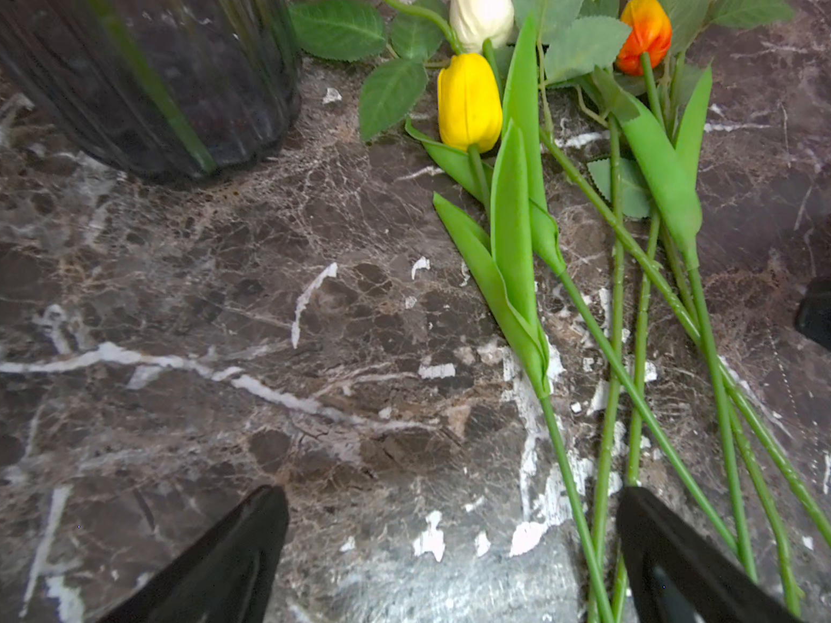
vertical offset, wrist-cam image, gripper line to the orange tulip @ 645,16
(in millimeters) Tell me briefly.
Approximately 133 millimetres up.
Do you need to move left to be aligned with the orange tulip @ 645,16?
Nope
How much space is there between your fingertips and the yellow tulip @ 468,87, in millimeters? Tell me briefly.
My estimate: 171 millimetres.
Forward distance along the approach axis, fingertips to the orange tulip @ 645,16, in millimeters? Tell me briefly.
Approximately 196 millimetres.
